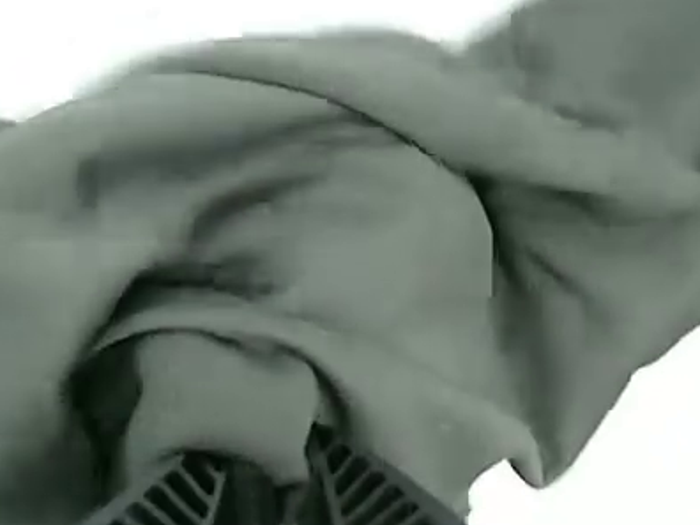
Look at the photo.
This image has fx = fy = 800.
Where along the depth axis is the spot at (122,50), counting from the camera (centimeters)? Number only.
17.7
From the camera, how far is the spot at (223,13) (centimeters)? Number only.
17.6
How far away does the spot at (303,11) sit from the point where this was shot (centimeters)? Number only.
17.8
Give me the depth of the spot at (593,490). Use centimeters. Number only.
21.7
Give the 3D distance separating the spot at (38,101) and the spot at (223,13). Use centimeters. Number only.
4.5
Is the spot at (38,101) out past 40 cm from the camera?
nope
